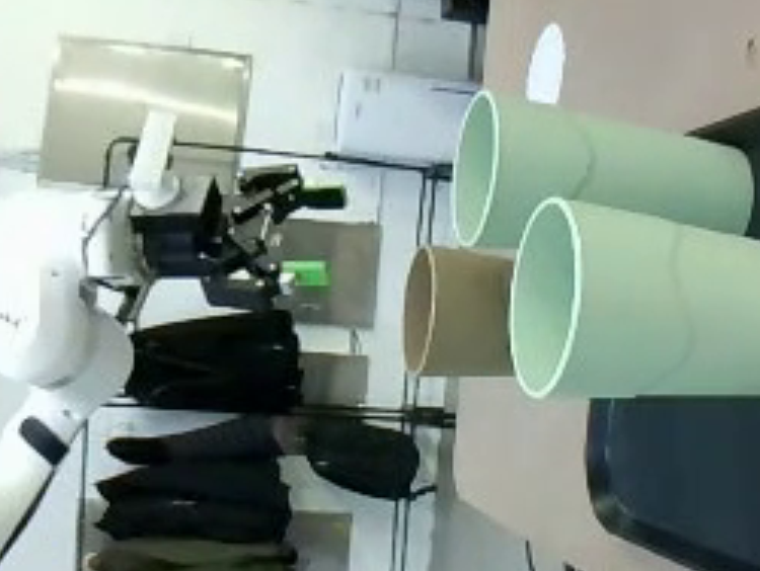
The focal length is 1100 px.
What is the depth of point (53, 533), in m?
4.024
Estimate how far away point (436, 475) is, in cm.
426.8
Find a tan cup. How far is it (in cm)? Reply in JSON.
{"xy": [460, 293], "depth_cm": 65.9}
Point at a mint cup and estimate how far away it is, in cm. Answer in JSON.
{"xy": [627, 302], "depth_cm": 43.9}
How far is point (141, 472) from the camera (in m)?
3.909
